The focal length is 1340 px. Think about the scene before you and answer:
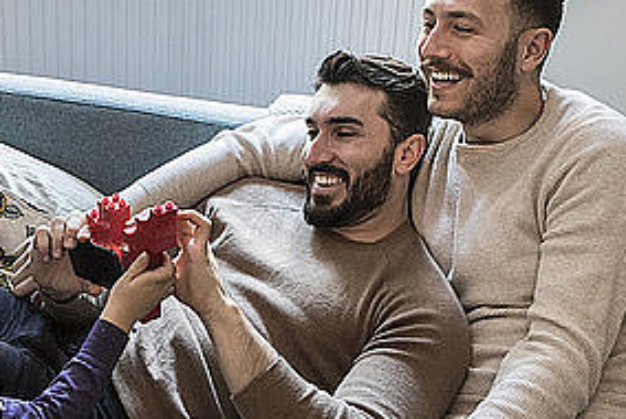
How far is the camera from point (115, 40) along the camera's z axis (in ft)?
9.63

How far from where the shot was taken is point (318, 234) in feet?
6.51

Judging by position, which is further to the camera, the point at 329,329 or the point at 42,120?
the point at 42,120

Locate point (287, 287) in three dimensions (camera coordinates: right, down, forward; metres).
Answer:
(-0.04, 0.11, 1.92)

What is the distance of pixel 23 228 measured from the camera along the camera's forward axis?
208 centimetres

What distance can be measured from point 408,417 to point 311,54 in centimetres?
130

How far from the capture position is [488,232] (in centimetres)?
191

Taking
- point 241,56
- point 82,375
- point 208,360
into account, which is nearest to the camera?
point 82,375

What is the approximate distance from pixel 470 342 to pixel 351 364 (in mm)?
165

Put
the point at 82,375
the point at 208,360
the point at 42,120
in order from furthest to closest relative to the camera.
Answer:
the point at 42,120
the point at 208,360
the point at 82,375

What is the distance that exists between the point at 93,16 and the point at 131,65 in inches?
5.4

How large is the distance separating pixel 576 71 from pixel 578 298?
1220 mm

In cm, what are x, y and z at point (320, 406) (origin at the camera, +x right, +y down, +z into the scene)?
(1, 24, 166)

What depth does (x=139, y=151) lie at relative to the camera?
2.27 meters

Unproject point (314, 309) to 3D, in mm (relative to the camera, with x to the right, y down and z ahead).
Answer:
(1, 140, 1885)

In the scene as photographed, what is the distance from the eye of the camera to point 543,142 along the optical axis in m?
1.92

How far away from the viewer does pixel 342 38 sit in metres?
2.86

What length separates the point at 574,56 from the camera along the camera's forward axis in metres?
2.90

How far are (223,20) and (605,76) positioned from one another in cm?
82

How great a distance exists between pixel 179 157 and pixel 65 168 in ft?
0.77

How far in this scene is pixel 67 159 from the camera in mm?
2288

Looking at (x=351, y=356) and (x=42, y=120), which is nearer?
(x=351, y=356)
